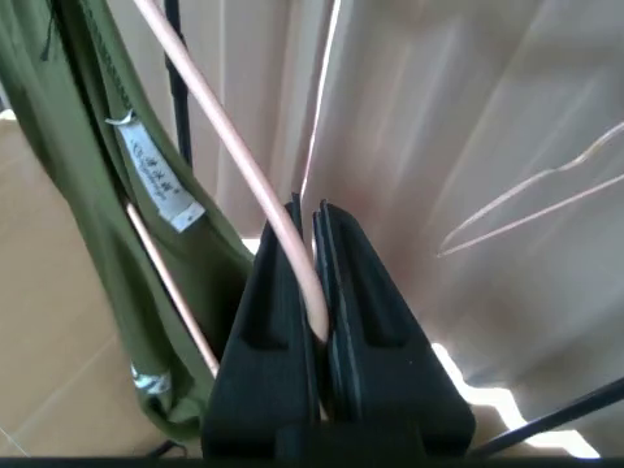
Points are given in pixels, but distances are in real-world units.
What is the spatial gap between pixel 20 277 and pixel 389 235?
111.2 centimetres

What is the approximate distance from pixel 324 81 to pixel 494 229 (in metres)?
0.443

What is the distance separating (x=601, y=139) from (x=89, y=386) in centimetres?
123.4

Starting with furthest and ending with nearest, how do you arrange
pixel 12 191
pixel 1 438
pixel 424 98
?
pixel 12 191 > pixel 1 438 > pixel 424 98

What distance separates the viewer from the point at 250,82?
2.850ft

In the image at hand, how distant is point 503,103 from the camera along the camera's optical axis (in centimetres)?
67.8

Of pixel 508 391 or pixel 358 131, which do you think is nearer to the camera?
pixel 358 131

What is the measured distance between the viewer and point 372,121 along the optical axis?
0.810m

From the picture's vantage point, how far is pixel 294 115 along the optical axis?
0.885 metres

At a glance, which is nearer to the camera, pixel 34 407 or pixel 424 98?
pixel 424 98

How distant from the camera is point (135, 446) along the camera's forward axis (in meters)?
1.029

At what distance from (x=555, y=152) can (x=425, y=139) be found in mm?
206

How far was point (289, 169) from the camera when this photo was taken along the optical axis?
3.349ft

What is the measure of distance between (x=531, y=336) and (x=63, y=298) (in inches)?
50.53

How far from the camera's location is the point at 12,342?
3.705 feet

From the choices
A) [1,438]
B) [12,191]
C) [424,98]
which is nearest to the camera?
[424,98]

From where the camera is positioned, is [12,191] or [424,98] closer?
[424,98]

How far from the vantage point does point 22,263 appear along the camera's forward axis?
1267 millimetres

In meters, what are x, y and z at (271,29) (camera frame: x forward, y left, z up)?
(0.746, 0.073, 0.363)

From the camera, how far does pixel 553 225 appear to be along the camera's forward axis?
0.800 m

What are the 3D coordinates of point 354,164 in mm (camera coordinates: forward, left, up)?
(909, -87, 147)

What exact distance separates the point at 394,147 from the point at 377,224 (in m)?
0.237

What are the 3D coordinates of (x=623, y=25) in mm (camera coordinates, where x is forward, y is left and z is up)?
(545, -377, 254)
